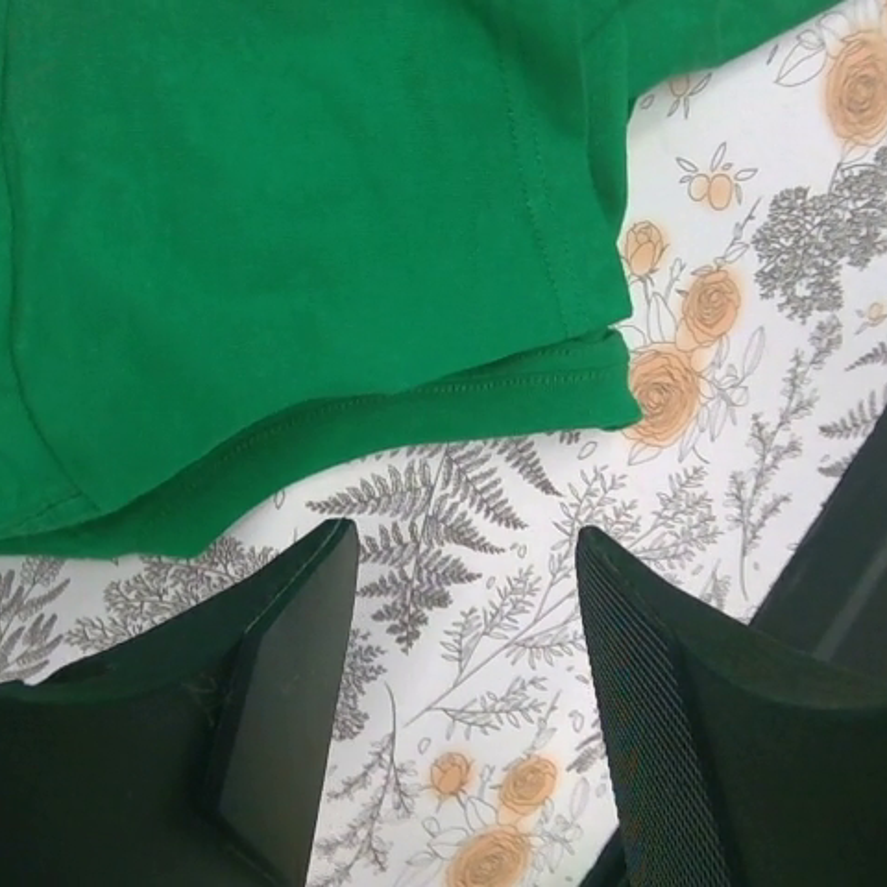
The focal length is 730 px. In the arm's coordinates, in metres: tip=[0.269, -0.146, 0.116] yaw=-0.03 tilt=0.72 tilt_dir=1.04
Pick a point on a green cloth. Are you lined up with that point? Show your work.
Green cloth: at (217, 248)
Where the gripper would land if lowered vertically: (357, 443)
Gap right in the image ≈ -0.040 m
Gap up in the image ≈ 0.058 m
Image right, in the arm's axes = (cos(yaw), sin(yaw)) = (cos(-0.03), sin(-0.03)) = (1.000, -0.030)
Image up, in the arm's axes = (-sin(yaw), cos(yaw)) = (0.030, 1.000)
Move = gap right × image right + gap up × image up = -0.040 × (1.000, -0.030) + 0.058 × (0.030, 1.000) = (-0.038, 0.059) m
Goal = tip + move = (0.269, -0.146) + (-0.038, 0.059) = (0.231, -0.087) m
Distance to move = √((-0.038)² + 0.059²) = 0.070 m
Lined up (within 0.02 m)? 0.070 ≥ 0.02, so no
